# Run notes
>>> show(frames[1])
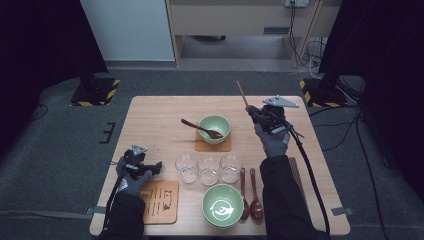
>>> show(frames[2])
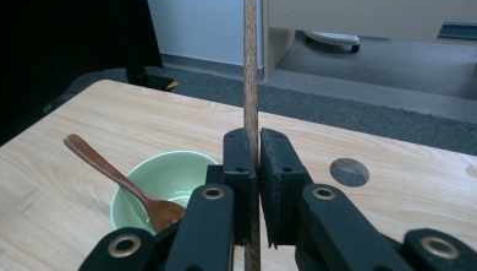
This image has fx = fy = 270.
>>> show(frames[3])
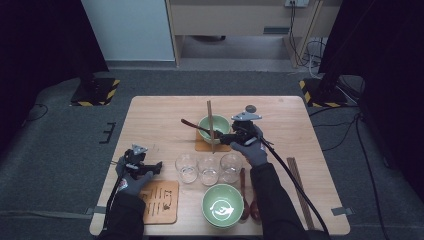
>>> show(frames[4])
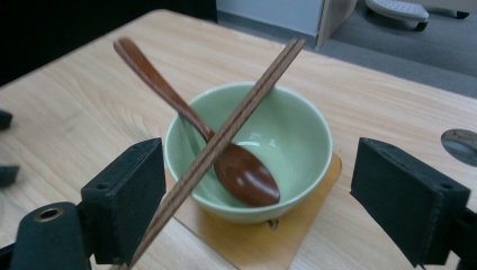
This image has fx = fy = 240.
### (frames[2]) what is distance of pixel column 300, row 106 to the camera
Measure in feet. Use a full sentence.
From the lens, pixel column 300, row 106 is about 4.7 feet away.

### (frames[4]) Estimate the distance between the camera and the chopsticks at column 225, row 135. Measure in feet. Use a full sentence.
The distance between the lens and the chopsticks at column 225, row 135 is 0.6 feet.

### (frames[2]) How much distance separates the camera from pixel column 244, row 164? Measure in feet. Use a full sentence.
Looking through the camera, pixel column 244, row 164 is about 0.3 feet away.

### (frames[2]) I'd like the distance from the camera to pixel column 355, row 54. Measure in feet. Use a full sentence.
The estimated depth of pixel column 355, row 54 from the camera is 5.9 feet.

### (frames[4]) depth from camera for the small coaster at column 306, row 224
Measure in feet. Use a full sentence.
The distance between the lens and the small coaster at column 306, row 224 is 0.7 feet.

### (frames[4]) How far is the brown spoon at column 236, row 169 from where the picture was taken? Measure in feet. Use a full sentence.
Along the camera's viewing axis, the brown spoon at column 236, row 169 is 0.7 feet out.

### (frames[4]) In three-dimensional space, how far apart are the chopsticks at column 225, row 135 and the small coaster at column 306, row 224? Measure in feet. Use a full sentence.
The small coaster at column 306, row 224 lies at a distance from the chopsticks at column 225, row 135 of about 0.3 feet.

